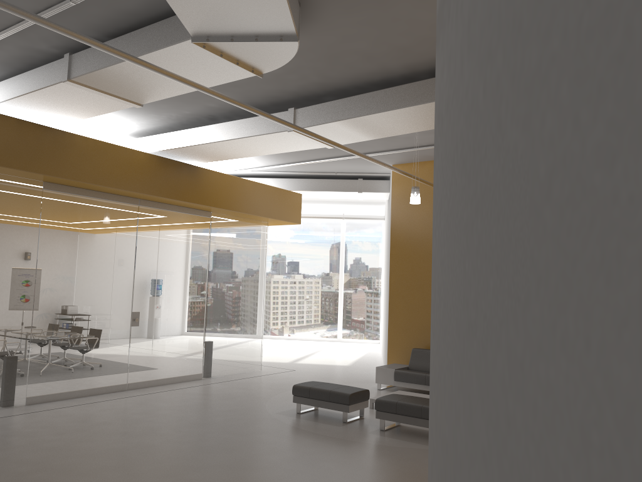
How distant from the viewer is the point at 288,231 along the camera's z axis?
20.0m

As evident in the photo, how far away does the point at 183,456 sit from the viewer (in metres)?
5.92

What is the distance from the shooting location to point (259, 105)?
8242 mm

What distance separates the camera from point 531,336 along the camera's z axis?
1330 mm

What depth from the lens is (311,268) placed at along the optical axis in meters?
19.8

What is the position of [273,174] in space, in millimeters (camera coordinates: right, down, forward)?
(-1137, -1583, 13185)

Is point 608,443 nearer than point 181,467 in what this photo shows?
Yes

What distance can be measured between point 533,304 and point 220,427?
6541 mm

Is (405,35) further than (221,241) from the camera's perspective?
No

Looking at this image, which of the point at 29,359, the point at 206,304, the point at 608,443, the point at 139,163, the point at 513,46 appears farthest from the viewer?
the point at 206,304

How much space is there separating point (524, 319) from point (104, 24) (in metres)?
5.78

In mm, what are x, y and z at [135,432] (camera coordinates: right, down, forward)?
(-2274, 2343, 6825)

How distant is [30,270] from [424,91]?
6.10 m

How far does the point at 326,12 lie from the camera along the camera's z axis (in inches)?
213

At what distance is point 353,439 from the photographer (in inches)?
269

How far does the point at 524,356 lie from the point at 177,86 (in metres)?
5.91

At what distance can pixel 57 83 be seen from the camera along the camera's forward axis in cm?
651

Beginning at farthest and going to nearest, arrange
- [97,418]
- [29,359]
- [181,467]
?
1. [29,359]
2. [97,418]
3. [181,467]

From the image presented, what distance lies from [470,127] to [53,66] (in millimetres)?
5959

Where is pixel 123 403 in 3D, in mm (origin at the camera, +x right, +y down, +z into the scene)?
(-2997, 2456, 8425)

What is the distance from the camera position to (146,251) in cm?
982

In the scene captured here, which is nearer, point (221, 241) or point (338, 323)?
point (221, 241)

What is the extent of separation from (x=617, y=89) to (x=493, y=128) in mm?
947
